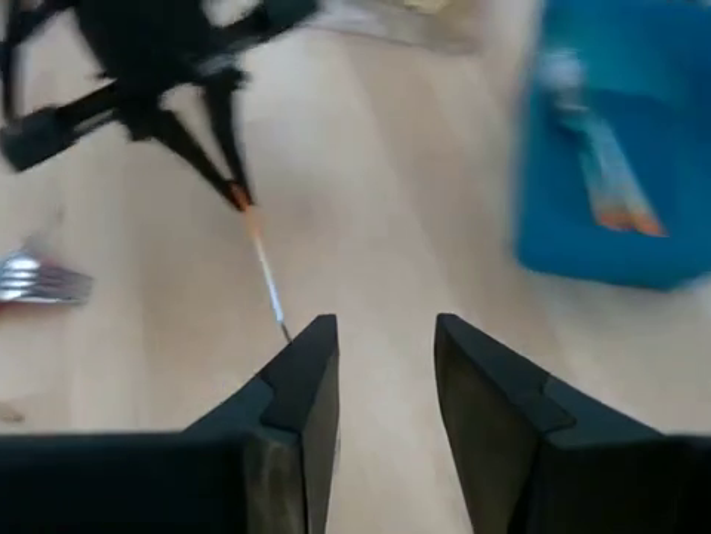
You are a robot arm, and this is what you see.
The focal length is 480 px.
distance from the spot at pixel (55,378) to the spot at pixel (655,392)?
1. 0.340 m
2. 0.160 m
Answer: 1
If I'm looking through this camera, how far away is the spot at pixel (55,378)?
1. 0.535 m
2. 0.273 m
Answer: 2
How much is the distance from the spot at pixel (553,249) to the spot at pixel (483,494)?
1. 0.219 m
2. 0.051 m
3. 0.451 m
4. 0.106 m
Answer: 1
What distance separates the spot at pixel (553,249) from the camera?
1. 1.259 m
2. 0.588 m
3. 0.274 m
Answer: 3
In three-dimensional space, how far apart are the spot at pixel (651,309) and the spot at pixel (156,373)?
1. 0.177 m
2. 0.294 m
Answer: 2
